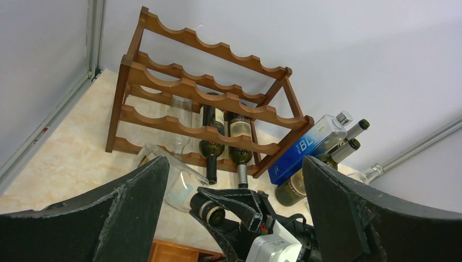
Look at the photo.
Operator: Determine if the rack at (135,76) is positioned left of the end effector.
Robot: yes
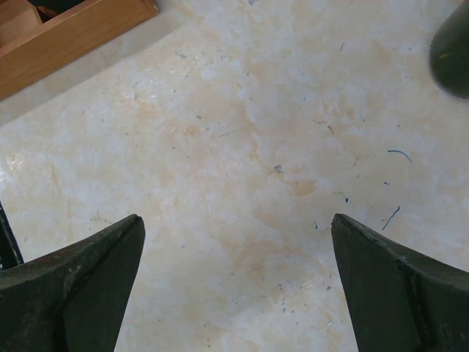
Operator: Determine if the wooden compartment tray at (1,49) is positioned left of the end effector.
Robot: yes
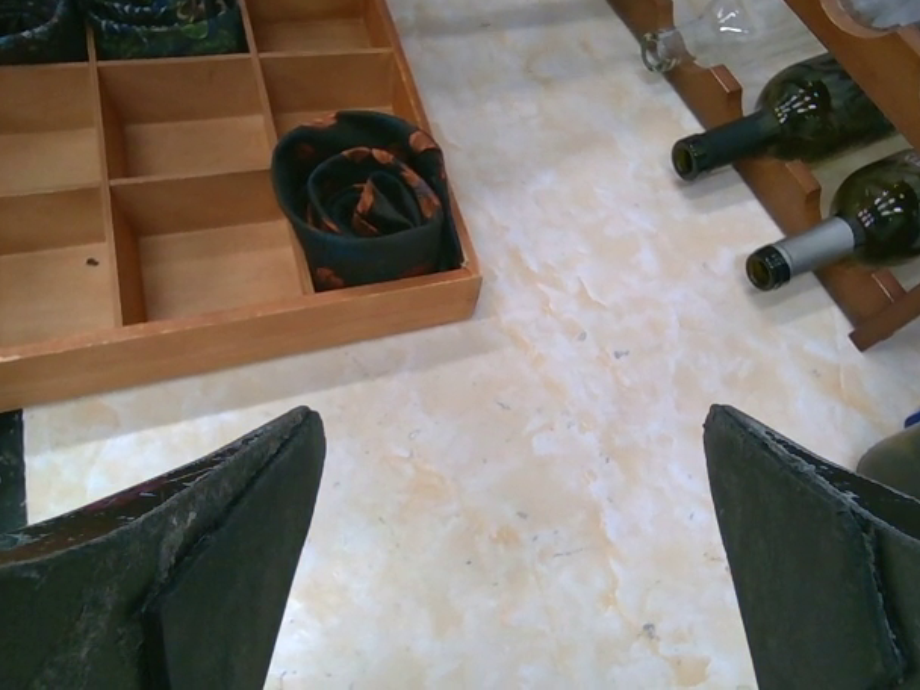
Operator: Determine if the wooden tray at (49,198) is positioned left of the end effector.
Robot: yes
